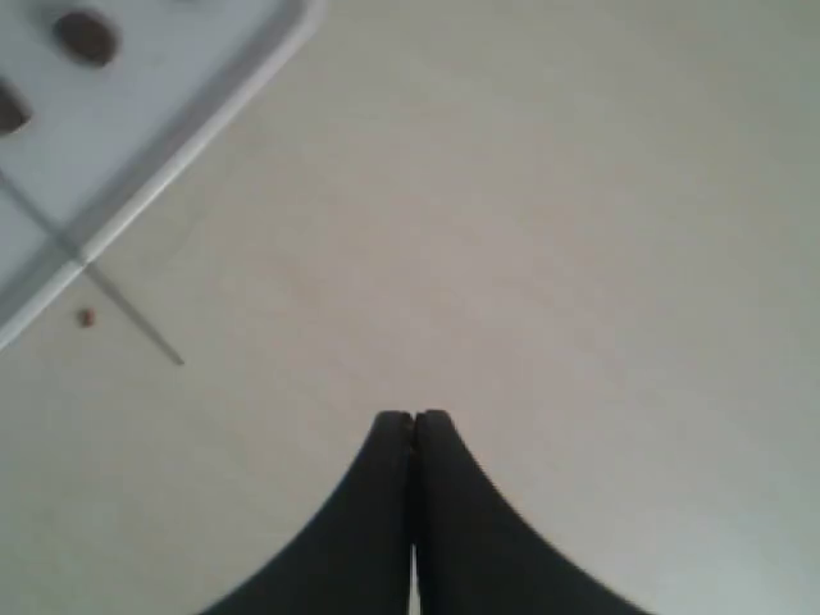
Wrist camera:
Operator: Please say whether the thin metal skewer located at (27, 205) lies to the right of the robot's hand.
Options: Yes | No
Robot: No
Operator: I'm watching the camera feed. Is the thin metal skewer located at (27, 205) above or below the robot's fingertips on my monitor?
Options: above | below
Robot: above
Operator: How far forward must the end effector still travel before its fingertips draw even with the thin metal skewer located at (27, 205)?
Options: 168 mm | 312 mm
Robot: 168 mm
